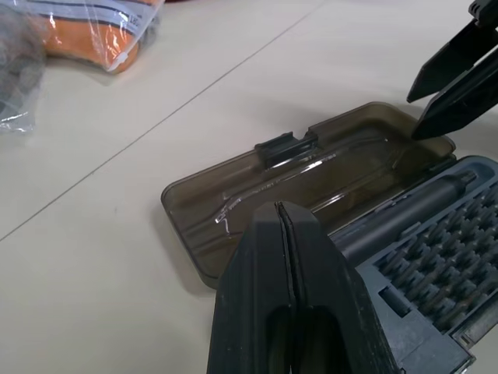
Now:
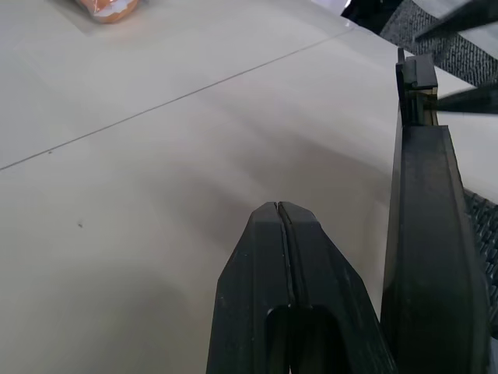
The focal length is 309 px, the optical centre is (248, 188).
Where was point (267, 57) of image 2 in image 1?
[250, 51]
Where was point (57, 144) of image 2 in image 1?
[96, 167]
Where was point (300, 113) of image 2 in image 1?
[278, 91]
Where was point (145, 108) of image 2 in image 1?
[150, 127]
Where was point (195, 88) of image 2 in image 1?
[187, 99]
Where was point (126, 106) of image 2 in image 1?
[137, 129]
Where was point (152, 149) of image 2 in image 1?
[156, 154]
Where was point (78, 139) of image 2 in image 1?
[108, 160]
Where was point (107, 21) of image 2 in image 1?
[119, 70]
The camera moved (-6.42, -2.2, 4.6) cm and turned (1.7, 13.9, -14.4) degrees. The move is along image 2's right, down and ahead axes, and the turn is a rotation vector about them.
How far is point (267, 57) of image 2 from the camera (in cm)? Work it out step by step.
In image 1: (250, 51)
Lens distortion: small
Corrected for the turn = (250, 51) rotated by (-1.7, -13.9, 14.4) degrees = (208, 55)
Shift in x = 208 - 267 = -59 px
Pixels from centre = 208 - 248 = -40 px
Depth = (focal length * move right - pixels from centre * move ahead) / shift = (309 * (-6.42) - (-40) * 4.6) / (-59) = (-1983.78 - (-184)) / (-59) = -1799.78 / (-59) = 30.5 cm
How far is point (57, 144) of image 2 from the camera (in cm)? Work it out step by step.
In image 1: (96, 167)
Lens distortion: small
Corrected for the turn = (96, 167) rotated by (-1.7, -13.9, 14.4) degrees = (1, 120)
Shift in x = 1 - 57 = -56 px
Pixels from centre = 1 - 248 = -247 px
Depth = (focal length * move right - pixels from centre * move ahead) / shift = (309 * (-6.42) - (-247) * 4.6) / (-56) = (-1983.78 - (-1136.2)) / (-56) = -847.58 / (-56) = 15.1 cm
